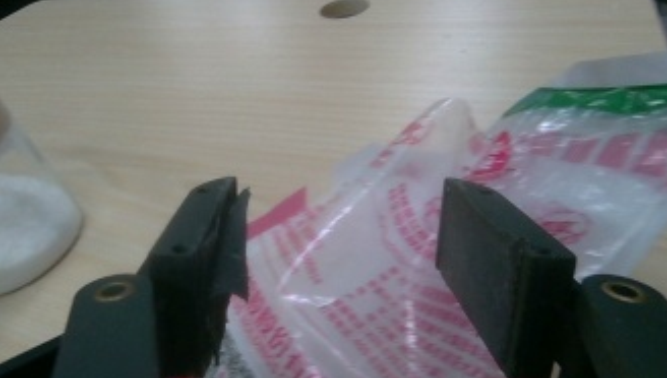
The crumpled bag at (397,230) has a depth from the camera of 16 cm.
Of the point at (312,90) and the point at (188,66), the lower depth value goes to the point at (312,90).
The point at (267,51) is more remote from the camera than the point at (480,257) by 31 cm.
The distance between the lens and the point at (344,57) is 36 cm.
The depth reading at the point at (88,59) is 45 cm.
